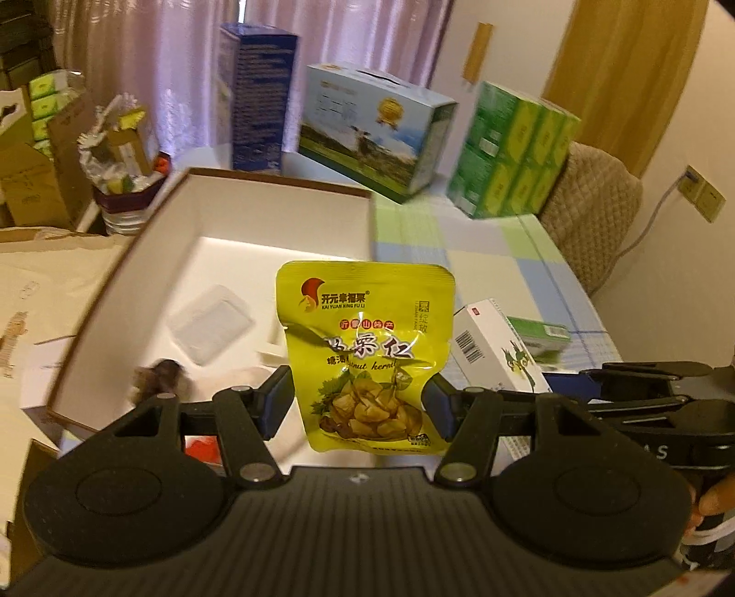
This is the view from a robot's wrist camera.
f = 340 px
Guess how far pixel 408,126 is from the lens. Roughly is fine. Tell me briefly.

About 53 cm.

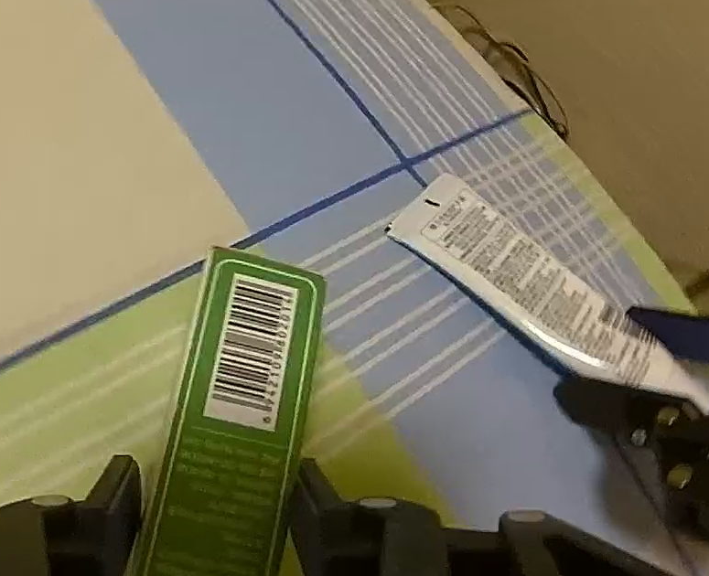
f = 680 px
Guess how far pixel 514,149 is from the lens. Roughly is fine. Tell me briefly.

About 30 cm.

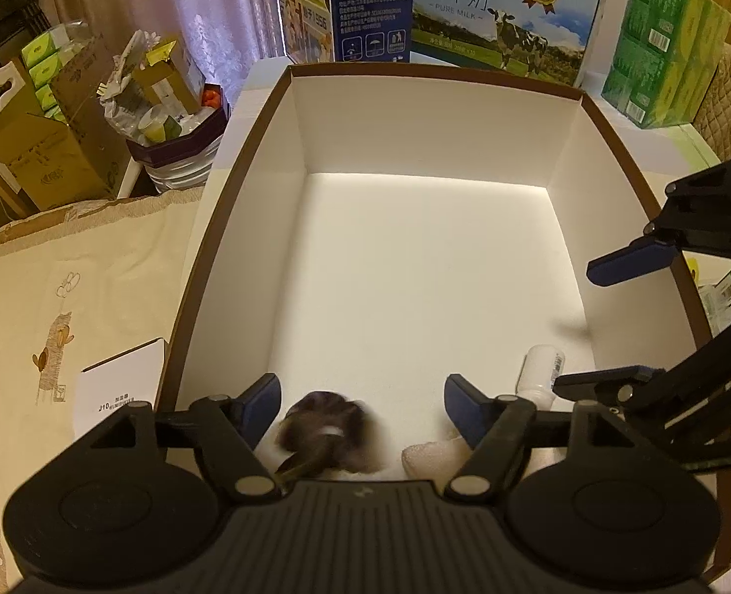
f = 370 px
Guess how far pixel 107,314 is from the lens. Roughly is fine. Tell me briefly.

About 58 cm.

